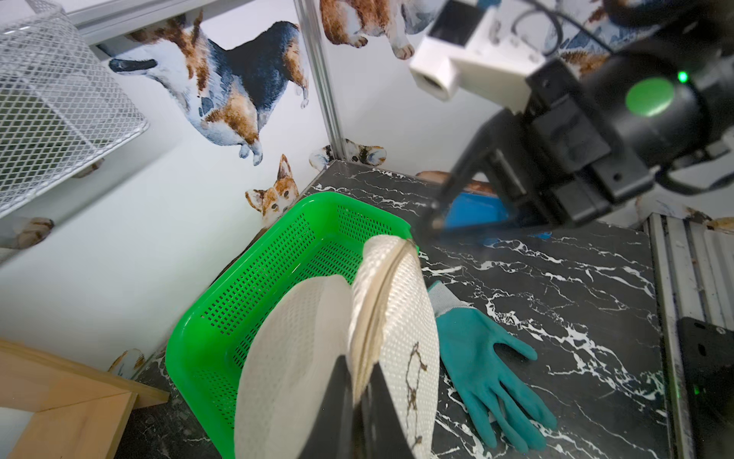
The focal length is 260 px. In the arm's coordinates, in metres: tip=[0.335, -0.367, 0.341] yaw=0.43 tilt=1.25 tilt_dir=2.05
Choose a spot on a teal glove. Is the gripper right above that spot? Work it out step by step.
Teal glove: at (470, 333)
Going straight down, the gripper lands at: (359, 369)
Gap right in the picture ≈ 0.128 m
Gap up in the picture ≈ 0.138 m
Picture right, in the arm's axes = (cos(yaw), sin(yaw)) = (cos(0.43), sin(0.43)) = (0.909, 0.417)
Picture up, in the arm's axes = (-sin(yaw), cos(yaw)) = (-0.417, 0.909)
Move = gap right × picture right + gap up × picture up = 0.128 × (0.909, 0.417) + 0.138 × (-0.417, 0.909) = (0.059, 0.179) m
Goal = tip + move = (0.335, -0.367) + (0.059, 0.179) = (0.394, -0.188) m
Distance to move = √(0.059² + 0.179²) = 0.188 m
Lined up (within 0.02 m)? 0.188 ≥ 0.02, so no
